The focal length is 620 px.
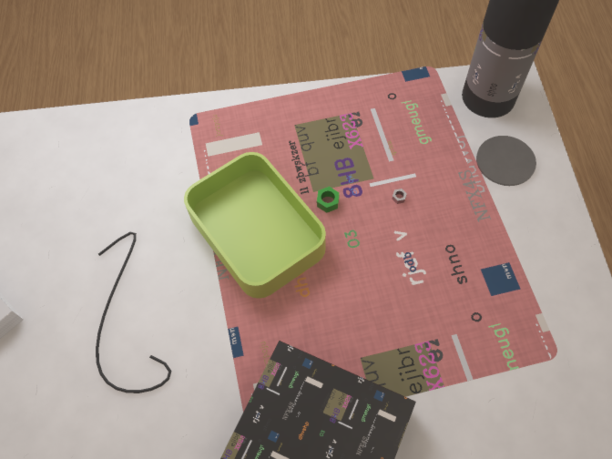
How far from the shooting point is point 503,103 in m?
0.974

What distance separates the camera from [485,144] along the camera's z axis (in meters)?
0.978

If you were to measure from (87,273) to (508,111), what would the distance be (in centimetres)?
70.1

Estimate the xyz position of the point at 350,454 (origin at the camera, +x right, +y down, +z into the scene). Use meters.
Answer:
(0.052, 0.264, 0.726)

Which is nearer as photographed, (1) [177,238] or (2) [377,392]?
(2) [377,392]

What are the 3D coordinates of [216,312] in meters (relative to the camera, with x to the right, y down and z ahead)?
(-0.125, 0.116, 0.867)

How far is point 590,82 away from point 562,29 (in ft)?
0.802

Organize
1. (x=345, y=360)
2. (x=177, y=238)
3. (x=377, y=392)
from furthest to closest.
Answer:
(x=177, y=238), (x=345, y=360), (x=377, y=392)

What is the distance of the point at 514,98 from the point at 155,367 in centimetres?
67.5

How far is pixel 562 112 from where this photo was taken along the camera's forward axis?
2.020m

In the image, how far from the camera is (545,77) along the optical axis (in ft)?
6.849

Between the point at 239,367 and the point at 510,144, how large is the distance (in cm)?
54.0

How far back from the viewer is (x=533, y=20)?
32.26 inches

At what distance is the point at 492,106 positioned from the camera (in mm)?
980

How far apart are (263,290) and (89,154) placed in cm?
38.1

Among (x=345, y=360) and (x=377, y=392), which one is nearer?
(x=377, y=392)

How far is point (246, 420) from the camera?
2.451 feet

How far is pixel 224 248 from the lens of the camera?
2.981 feet

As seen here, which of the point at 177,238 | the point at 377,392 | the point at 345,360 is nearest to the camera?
the point at 377,392

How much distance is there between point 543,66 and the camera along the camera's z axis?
2111 mm

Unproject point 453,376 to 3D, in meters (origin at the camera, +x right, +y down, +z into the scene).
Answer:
(0.195, 0.194, 0.817)

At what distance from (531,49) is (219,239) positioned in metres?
0.521
